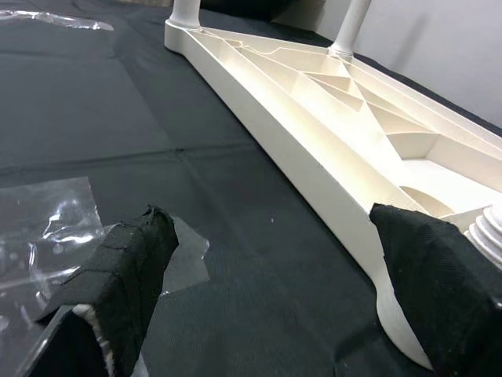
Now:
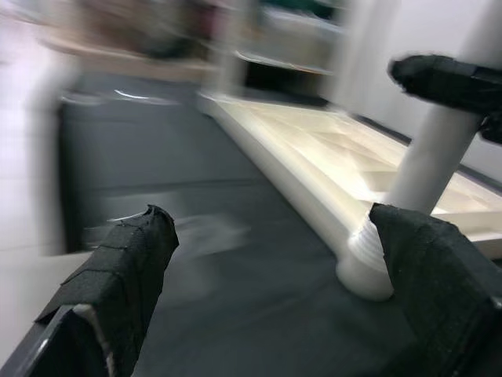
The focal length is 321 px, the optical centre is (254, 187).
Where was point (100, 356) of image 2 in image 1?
on the gripper
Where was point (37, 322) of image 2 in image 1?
on the gripper
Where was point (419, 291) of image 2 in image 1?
on the gripper
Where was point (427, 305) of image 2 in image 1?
on the gripper
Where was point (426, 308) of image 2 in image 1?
on the gripper
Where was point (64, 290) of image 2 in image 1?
on the gripper
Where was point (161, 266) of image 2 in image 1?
on the gripper
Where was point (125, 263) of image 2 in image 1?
on the gripper
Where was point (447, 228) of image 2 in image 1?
on the gripper
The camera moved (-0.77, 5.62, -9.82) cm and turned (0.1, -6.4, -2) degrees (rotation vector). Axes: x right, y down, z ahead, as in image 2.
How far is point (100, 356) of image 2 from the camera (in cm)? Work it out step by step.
Match in image 1: it moves with the camera, so can't triangulate
Estimated depth: about 6.2 cm
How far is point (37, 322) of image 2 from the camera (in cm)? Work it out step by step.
Match in image 1: it moves with the camera, so can't triangulate
Estimated depth: about 5.7 cm
